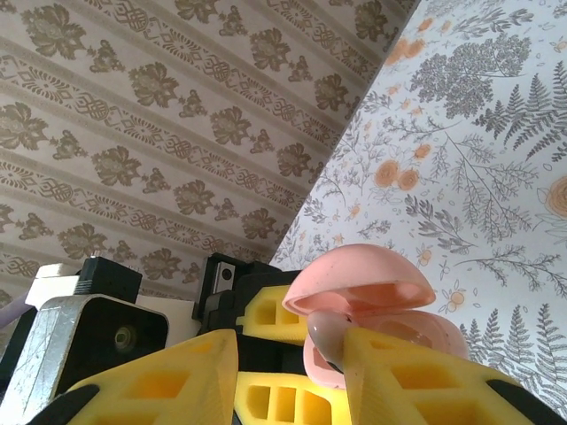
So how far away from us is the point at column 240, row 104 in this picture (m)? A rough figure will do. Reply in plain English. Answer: Measured from the camera, the point at column 240, row 104 is 0.59 meters away.
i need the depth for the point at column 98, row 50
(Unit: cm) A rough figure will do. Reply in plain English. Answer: The z-distance from the camera to the point at column 98, row 50 is 49 centimeters.
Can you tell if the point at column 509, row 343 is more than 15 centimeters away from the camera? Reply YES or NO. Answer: YES
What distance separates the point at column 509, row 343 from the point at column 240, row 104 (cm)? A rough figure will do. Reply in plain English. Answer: As the crow flies, the point at column 509, row 343 to the point at column 240, row 104 is 50 centimeters.
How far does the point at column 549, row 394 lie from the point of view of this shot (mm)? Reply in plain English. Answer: Measured from the camera, the point at column 549, row 394 is 248 millimeters away.
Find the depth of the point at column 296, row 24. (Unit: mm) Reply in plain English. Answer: The point at column 296, row 24 is at a depth of 572 millimeters.
